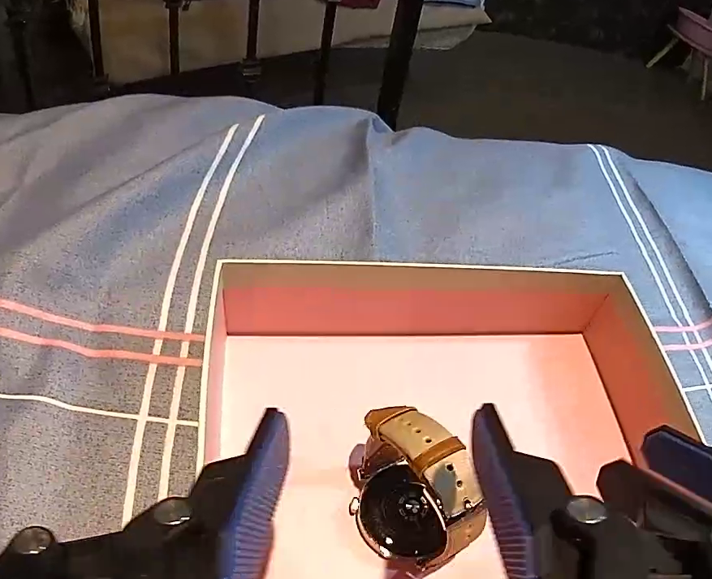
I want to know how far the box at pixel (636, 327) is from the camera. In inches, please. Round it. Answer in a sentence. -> Along the camera's viewing axis, the box at pixel (636, 327) is 8 inches out.
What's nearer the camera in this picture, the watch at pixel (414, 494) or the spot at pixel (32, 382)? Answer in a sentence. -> Of the spot at pixel (32, 382) and the watch at pixel (414, 494), the one nearer the lens is the watch at pixel (414, 494).
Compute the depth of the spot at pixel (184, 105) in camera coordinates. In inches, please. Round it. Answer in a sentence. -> The spot at pixel (184, 105) is at a depth of 13 inches.
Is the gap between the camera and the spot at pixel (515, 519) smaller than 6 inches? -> yes
